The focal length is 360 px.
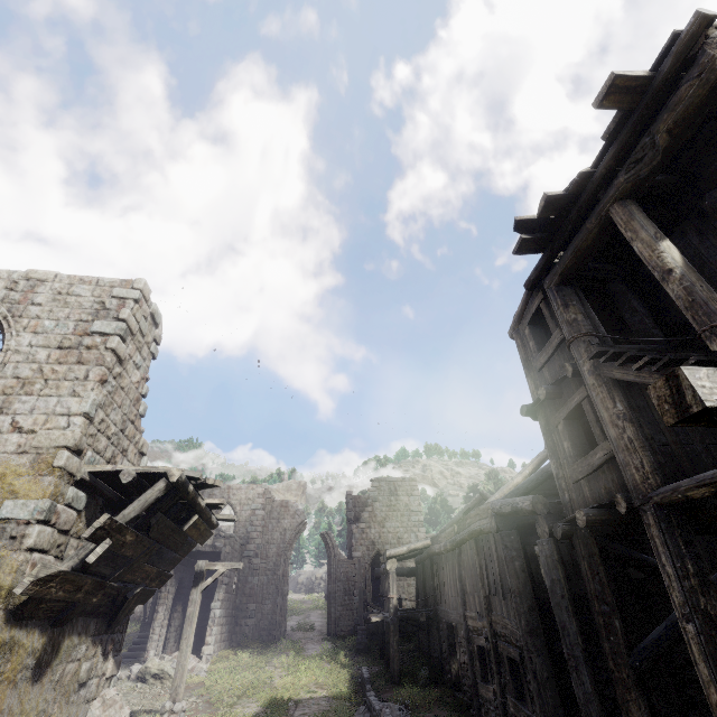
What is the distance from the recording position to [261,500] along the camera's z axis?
29.4 metres

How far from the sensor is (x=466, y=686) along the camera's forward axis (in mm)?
12445

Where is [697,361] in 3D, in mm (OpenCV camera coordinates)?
(4741, 39, 5016)

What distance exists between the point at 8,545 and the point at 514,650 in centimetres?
1110

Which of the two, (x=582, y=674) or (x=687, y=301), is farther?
(x=582, y=674)

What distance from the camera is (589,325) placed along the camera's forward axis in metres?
7.69

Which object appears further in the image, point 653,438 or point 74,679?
point 74,679

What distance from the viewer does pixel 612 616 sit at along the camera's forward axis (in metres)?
6.69

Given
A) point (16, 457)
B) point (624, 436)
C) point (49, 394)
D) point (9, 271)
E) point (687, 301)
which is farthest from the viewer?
point (9, 271)

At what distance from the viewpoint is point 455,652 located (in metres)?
14.5

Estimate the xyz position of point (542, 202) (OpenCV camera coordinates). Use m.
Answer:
(3.73, -3.16, 7.26)

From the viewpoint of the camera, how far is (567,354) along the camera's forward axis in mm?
8281

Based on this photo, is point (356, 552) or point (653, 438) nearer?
point (653, 438)

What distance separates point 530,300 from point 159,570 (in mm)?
12559

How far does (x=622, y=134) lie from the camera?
20.6 feet

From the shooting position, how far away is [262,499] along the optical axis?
29469mm

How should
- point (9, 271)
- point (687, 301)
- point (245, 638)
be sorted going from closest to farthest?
1. point (687, 301)
2. point (9, 271)
3. point (245, 638)

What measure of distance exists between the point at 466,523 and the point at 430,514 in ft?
226

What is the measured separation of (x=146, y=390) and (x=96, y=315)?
2.44 m

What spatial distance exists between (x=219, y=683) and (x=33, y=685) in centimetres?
1330

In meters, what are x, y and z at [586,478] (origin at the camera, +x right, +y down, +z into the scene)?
(4.70, 2.48, 7.39)

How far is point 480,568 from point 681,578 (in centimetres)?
732

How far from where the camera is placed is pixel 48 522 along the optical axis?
21.4ft
